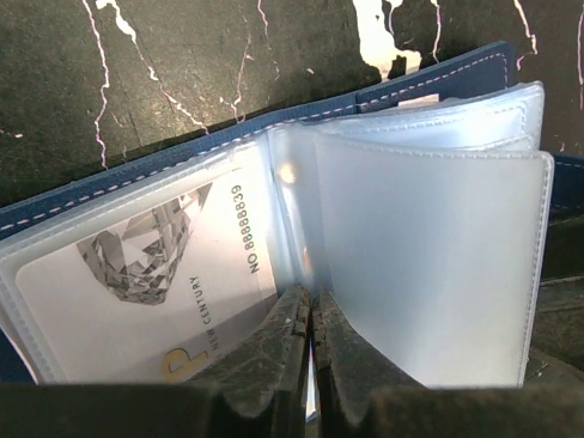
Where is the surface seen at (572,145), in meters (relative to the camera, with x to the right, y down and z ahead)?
(0.109, -0.029, 0.195)

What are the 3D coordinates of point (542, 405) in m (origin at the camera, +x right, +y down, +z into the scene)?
(0.016, 0.012, 0.031)

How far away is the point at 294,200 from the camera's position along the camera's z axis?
0.428ft

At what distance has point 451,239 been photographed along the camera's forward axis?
117 millimetres

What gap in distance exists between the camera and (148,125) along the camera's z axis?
0.375 feet

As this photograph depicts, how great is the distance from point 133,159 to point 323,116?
0.047 m

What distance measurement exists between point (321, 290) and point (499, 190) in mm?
55

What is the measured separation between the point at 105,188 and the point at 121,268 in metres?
0.017

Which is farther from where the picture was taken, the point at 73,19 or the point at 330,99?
the point at 330,99

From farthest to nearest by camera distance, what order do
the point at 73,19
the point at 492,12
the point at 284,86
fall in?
the point at 492,12, the point at 284,86, the point at 73,19

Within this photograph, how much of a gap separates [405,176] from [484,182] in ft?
0.056

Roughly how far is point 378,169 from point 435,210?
16mm

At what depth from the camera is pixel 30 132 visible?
0.104m

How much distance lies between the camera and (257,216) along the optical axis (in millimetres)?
128

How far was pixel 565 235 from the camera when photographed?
0.148m

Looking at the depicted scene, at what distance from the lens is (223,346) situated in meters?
0.133

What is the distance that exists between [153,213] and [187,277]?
18 millimetres

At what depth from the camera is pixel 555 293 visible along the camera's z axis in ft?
0.425

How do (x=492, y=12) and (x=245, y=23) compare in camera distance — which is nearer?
(x=245, y=23)

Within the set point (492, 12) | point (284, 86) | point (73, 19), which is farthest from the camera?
point (492, 12)

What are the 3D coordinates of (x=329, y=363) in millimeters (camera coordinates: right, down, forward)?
(7, 25, 88)

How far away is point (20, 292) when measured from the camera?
0.322 feet

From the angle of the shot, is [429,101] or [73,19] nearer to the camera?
[73,19]
